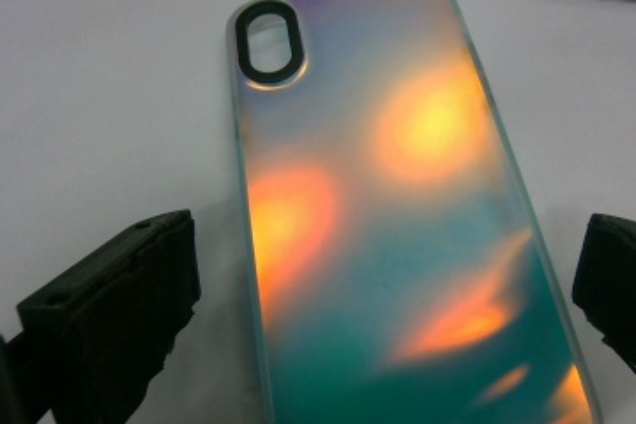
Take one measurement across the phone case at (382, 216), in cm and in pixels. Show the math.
Actual size ≈ 7.8 cm
Opposite edges: (251, 229), (527, 202)
Size in the image = √((527 - 251)² + (229 - 202)²) = 277 px
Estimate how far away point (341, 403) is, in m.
0.08
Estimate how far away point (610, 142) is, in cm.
11.7
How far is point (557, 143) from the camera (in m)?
0.12
